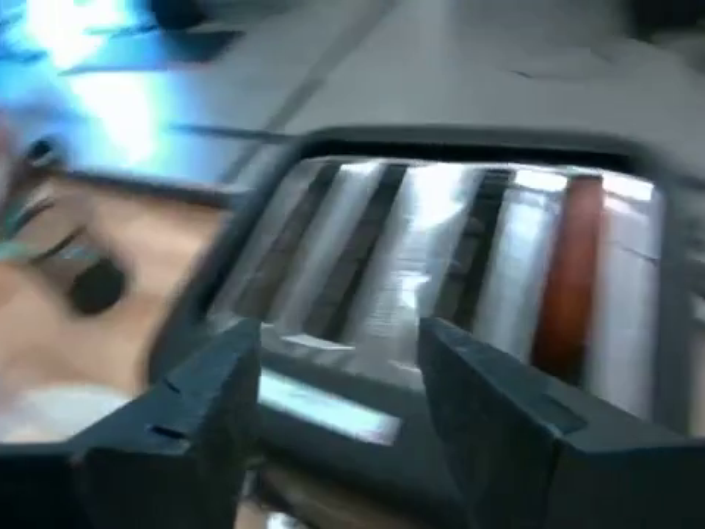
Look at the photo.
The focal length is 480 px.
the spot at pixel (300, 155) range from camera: 0.321 metres
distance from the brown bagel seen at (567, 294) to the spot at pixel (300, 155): 0.186 metres
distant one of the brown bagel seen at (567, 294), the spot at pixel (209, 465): the brown bagel seen at (567, 294)
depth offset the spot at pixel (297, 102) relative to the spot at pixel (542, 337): 2.069 metres
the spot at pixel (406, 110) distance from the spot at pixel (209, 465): 2.131 metres
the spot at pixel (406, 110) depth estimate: 2.068 metres
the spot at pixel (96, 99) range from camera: 2.786 metres
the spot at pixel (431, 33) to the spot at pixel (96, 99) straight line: 1.986 metres
